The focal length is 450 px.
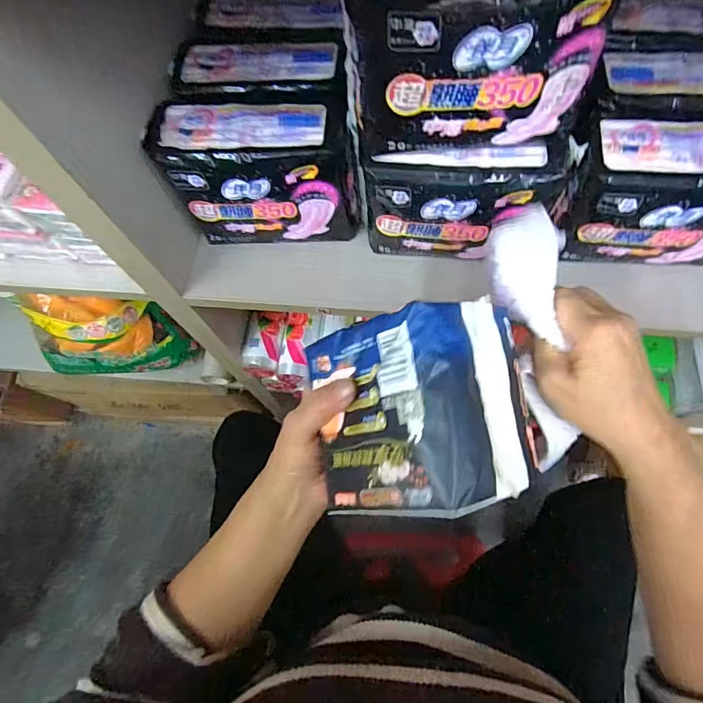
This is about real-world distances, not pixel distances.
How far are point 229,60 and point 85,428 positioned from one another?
962 millimetres

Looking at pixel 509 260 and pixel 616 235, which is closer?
pixel 509 260

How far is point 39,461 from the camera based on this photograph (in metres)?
1.114

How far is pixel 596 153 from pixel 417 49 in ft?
0.566

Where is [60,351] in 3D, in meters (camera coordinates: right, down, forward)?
(-0.422, -0.001, 0.682)

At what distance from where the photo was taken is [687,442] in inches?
10.32

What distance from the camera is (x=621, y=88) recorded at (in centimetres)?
35.8

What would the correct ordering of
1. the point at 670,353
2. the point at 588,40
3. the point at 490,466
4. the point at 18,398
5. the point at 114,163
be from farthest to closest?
1. the point at 18,398
2. the point at 670,353
3. the point at 114,163
4. the point at 588,40
5. the point at 490,466

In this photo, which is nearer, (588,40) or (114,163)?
(588,40)

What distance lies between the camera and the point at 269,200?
1.370 feet

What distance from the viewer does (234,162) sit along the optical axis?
37.8 centimetres

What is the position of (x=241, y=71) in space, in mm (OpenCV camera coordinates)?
(-99, -257, 411)

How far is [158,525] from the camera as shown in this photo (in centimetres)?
110.2

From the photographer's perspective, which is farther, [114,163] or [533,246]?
[114,163]

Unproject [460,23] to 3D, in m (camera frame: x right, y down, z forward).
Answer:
(0.064, -0.190, 0.251)

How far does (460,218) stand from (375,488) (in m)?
0.246

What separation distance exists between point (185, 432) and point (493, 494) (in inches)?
39.53

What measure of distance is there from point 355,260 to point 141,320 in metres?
0.382

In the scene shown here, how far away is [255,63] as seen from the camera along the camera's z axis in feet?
1.354

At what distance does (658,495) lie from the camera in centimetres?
25.4

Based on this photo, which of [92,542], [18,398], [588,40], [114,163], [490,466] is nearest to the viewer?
[490,466]

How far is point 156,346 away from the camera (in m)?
0.711

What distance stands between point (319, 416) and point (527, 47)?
0.261m
